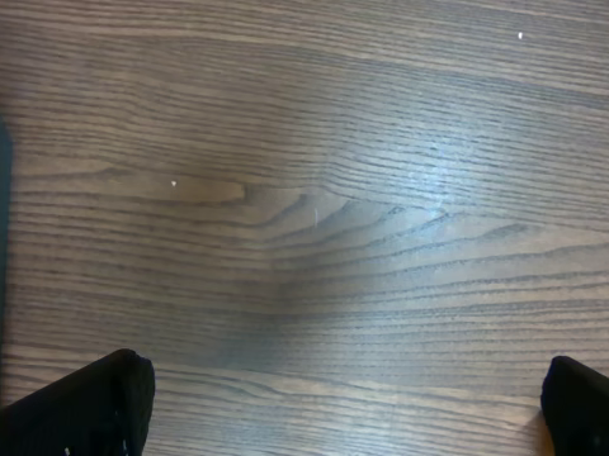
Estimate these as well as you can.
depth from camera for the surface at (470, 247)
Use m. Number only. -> 0.263
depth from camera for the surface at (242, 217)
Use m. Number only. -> 0.269
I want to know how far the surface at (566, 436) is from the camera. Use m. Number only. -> 0.081
